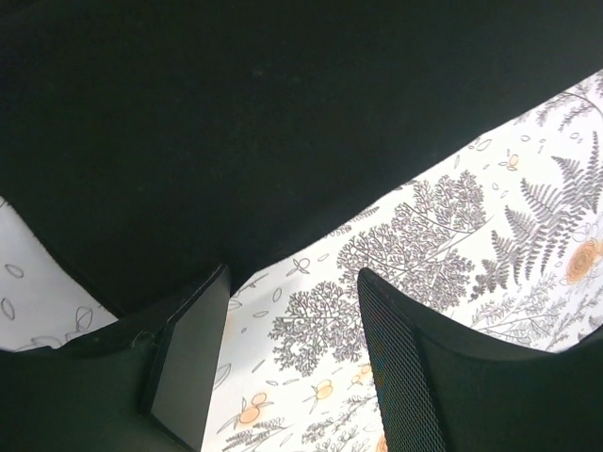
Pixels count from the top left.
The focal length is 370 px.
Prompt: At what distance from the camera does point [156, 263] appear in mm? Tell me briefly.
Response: Depth: 146 millimetres.

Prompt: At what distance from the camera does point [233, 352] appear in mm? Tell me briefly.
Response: Depth: 180 millimetres.

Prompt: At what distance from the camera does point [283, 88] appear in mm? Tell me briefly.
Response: Depth: 141 millimetres.

